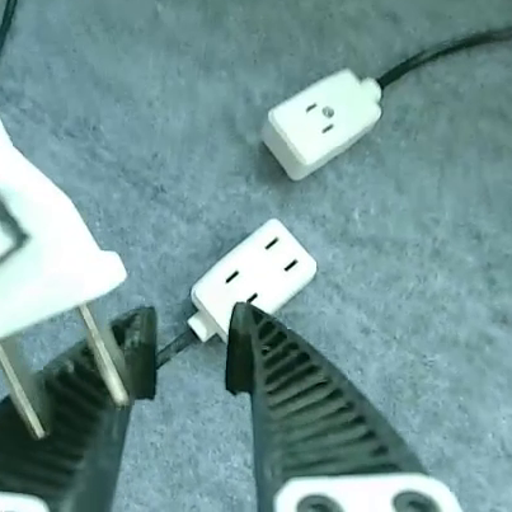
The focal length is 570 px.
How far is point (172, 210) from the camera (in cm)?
25.2
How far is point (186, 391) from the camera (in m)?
0.238
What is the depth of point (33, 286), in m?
0.079
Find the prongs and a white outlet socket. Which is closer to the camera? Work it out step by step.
Prongs: at (106, 357), depth ≈ 9.6 cm
White outlet socket: at (256, 273), depth ≈ 22.8 cm
Comparison: 9.6 < 22.8
Closer to the camera: prongs
